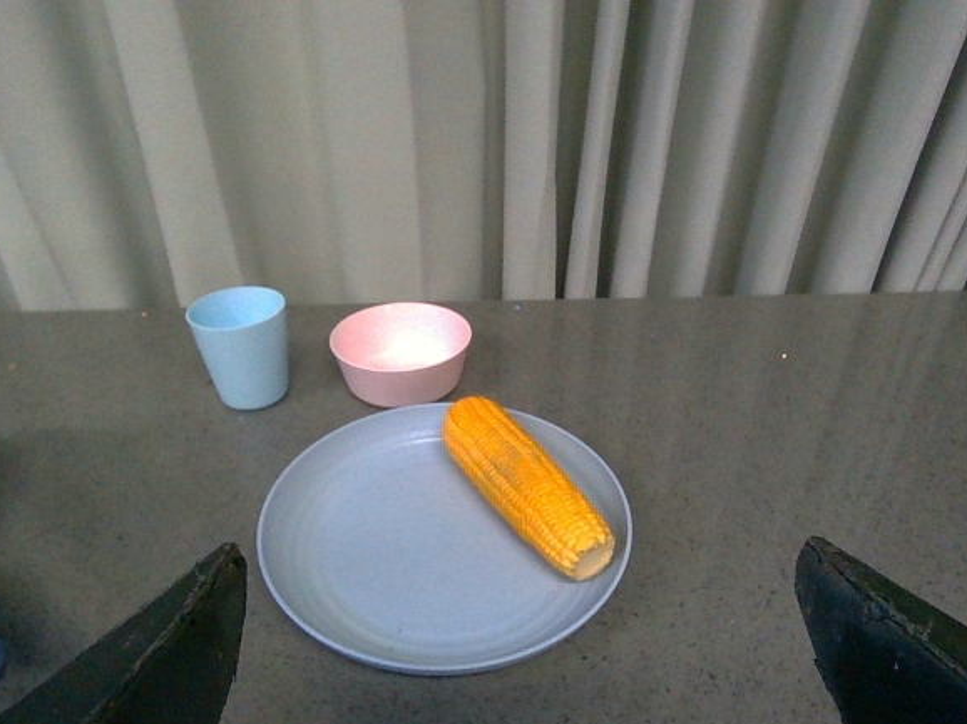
[request] The corn at (x=509, y=467) — how wide is it in reality?
[reply] 1.9 in
[request] Could you estimate how far the corn at (x=509, y=467) is from the camera?
[reply] 16.5 in
